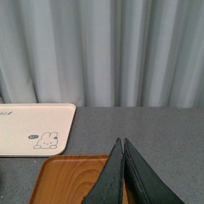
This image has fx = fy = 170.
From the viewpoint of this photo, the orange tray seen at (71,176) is forty-one centimetres away.
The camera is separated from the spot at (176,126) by fifty-seven centimetres.
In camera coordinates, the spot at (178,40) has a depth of fifty-nine centimetres.
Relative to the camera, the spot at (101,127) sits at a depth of fifty-seven centimetres.
